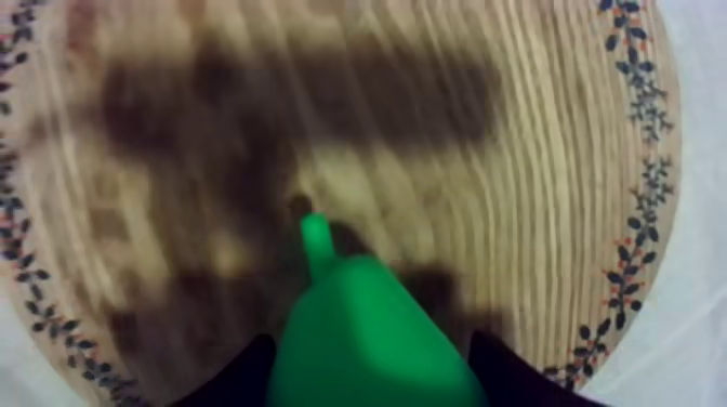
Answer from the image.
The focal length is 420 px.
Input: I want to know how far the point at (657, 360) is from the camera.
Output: 186 millimeters.
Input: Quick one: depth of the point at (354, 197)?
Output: 161 millimeters.
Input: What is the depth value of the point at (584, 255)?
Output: 164 millimeters.
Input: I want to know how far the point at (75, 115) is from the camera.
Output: 148 millimeters.
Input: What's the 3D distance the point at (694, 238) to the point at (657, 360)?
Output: 74 millimeters.
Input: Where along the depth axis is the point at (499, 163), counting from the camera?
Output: 158 millimeters.
